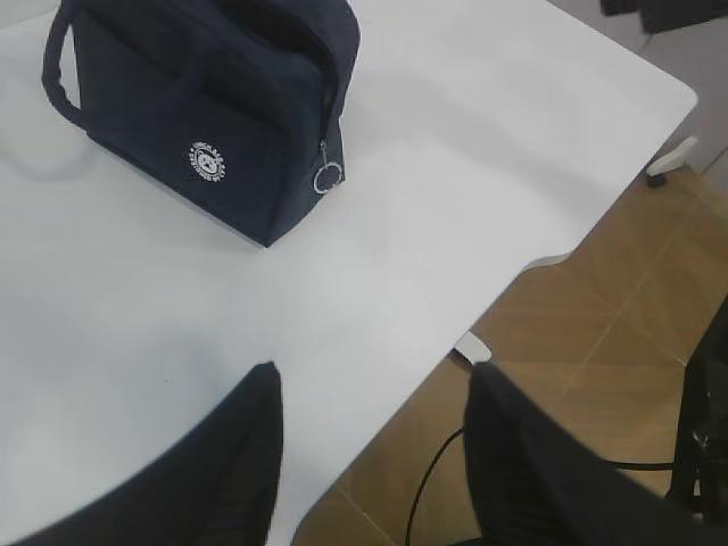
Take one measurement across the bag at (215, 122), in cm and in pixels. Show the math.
Real span ≈ 19.1 cm
Edge pixels: (74, 122), (338, 122)
Span in the image = 338 - 74 = 264 px
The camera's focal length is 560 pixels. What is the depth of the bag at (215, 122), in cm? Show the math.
Depth = focal length * real span / span in the image = 560 * 19.1 / 264 = 40.5 cm
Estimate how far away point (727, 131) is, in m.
1.628
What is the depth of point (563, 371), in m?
1.298
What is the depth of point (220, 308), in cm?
45.2
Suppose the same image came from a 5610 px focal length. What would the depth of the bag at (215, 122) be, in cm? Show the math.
Depth = focal length * real span / span in the image = 5610 * 19.1 / 264 = 405.9 cm
